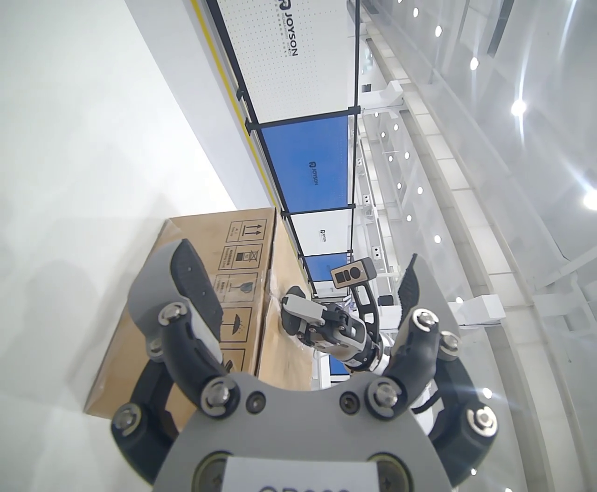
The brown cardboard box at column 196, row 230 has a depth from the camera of 27.4 centimetres.
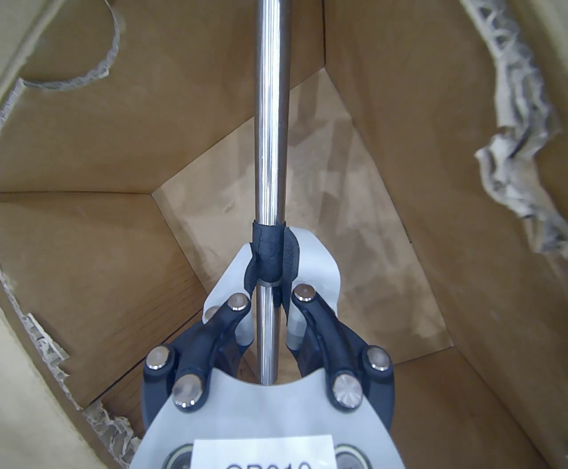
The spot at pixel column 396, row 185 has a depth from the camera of 17.0 centimetres.
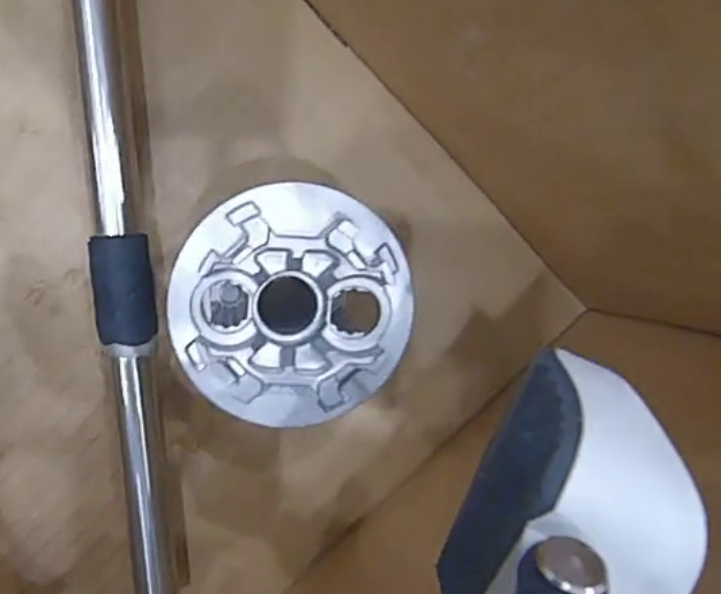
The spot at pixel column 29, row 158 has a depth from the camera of 19.1 centimetres.
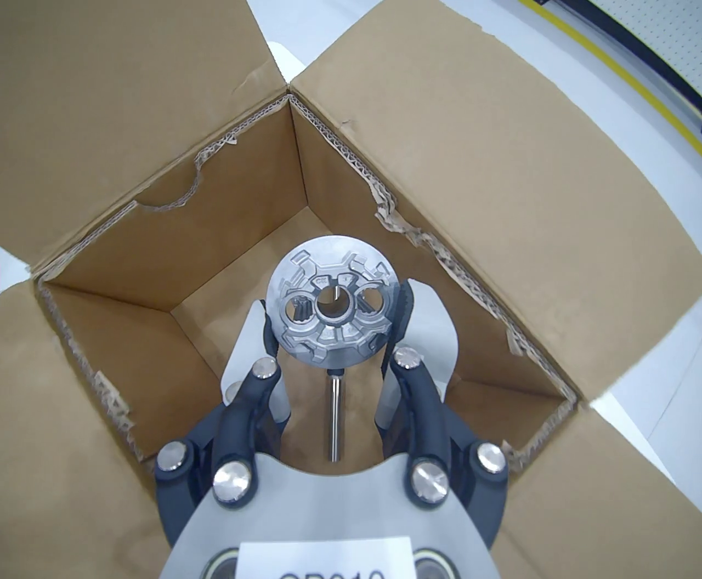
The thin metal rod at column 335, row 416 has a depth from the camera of 28.3 centimetres.
